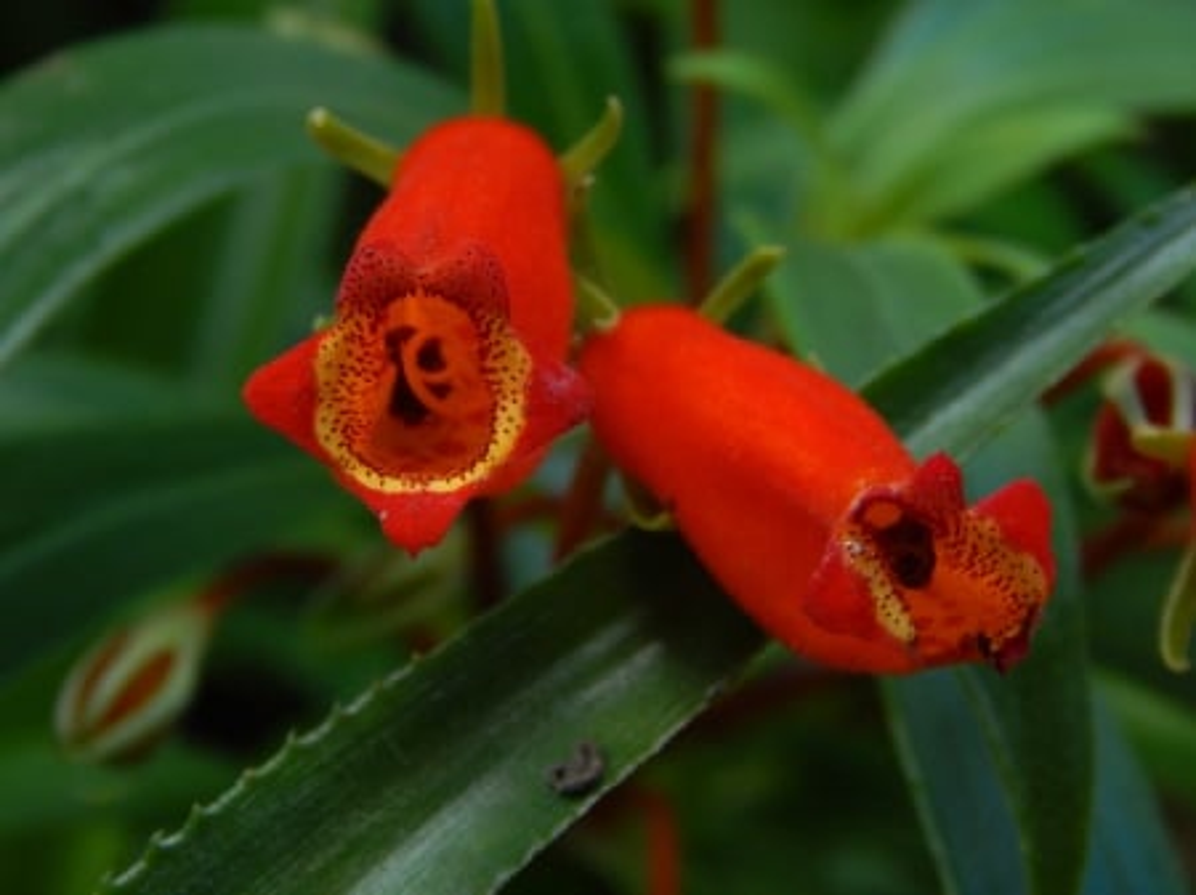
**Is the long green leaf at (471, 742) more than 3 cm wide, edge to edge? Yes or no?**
no

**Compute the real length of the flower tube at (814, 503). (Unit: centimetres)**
around 2.9 cm

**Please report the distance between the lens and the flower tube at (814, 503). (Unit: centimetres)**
around 17.2 cm

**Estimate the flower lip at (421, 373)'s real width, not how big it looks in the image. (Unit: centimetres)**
around 1.2 cm

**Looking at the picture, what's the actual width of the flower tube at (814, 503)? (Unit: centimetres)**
around 1.3 cm

